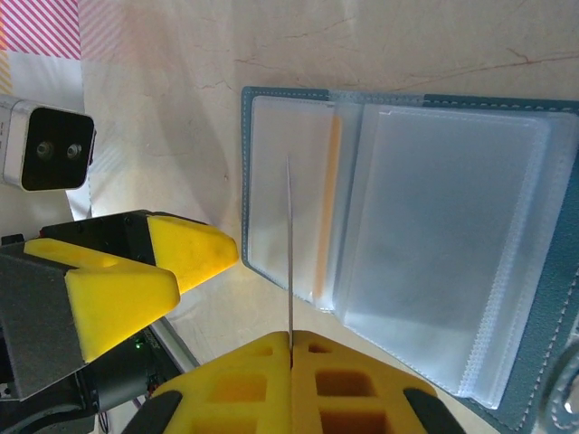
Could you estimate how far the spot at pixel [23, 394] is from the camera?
About 13 cm.
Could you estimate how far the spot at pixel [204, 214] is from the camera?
About 26 cm.
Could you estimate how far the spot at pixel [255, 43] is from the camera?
About 19 cm.
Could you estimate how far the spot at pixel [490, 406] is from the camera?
About 11 cm.
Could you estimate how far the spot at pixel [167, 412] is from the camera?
About 6 cm.
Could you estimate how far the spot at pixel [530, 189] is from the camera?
About 10 cm.
